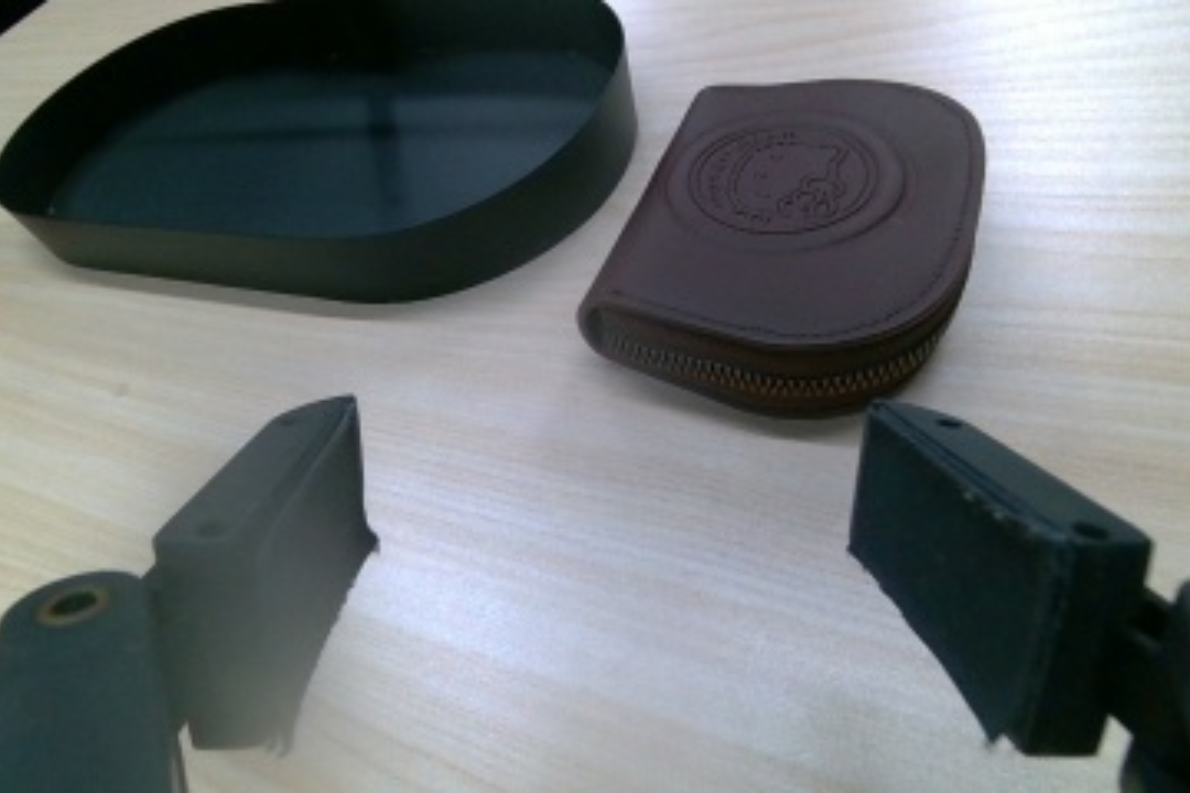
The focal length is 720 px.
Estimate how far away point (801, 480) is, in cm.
16.7
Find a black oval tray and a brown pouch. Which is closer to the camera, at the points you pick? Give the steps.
Black oval tray: at (342, 249), depth ≈ 22.4 cm
Brown pouch: at (794, 249), depth ≈ 17.5 cm
Comparison: 17.5 < 22.4
Answer: brown pouch
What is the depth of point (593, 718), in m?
0.147
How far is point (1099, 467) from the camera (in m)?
0.153
